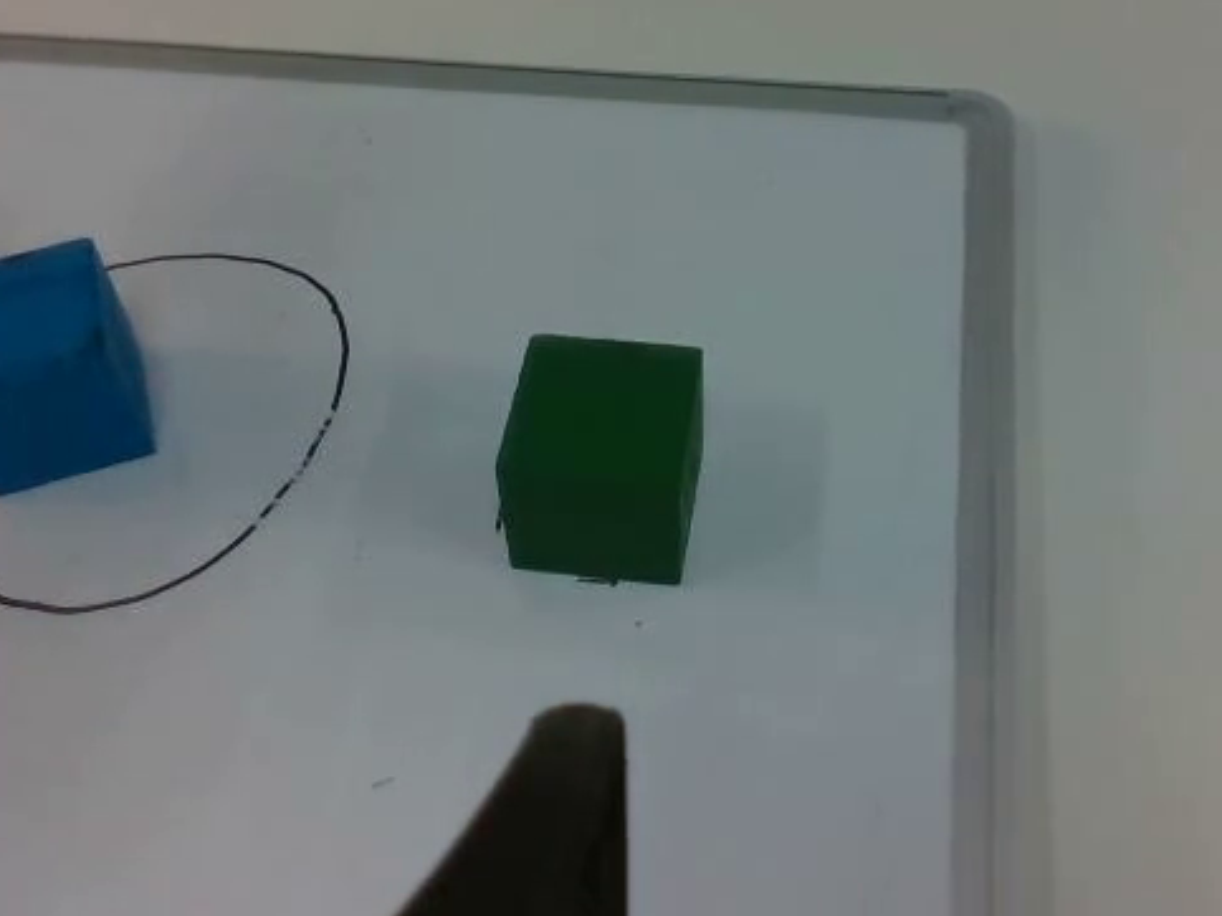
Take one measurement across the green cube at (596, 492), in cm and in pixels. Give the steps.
Real size ≈ 6.8 cm
Opposite edges: (589, 581), (609, 339)
Size in the image = sqrt((609 - 589)^2 + (581 - 339)^2) = 243 px
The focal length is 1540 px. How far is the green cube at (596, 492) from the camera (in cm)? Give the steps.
Distance = focal length * real size / size in the image = 1540 * 6.8 / 243 = 43.1 cm
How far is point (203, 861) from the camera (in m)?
0.379
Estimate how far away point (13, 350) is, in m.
0.428
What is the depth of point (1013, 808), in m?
0.377
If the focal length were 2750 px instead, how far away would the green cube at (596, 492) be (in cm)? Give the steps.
Distance = focal length * real size / size in the image = 2750 * 6.8 / 243 = 77.0 cm
